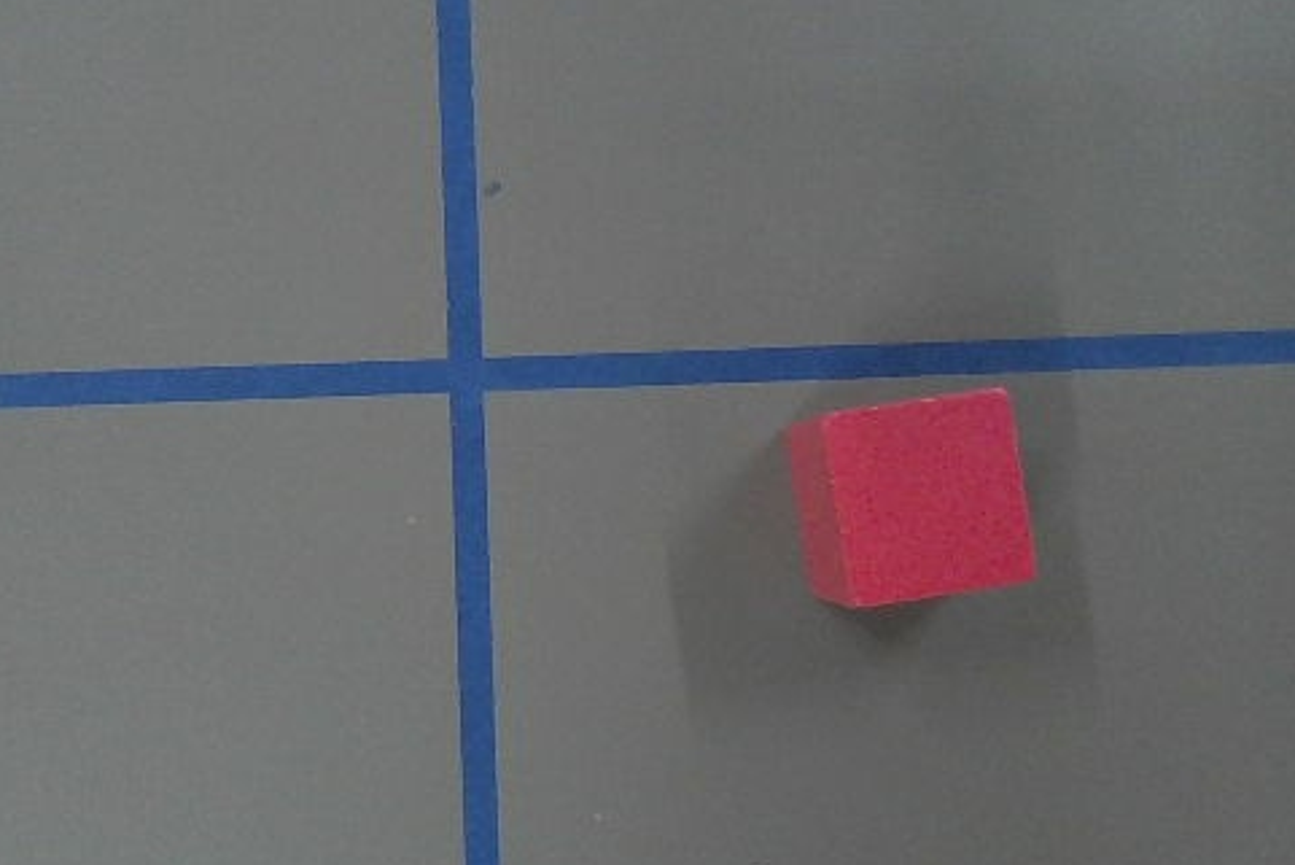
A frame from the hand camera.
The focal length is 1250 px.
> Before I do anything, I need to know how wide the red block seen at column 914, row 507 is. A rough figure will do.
approx. 58 millimetres
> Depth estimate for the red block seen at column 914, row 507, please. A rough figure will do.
approx. 322 millimetres
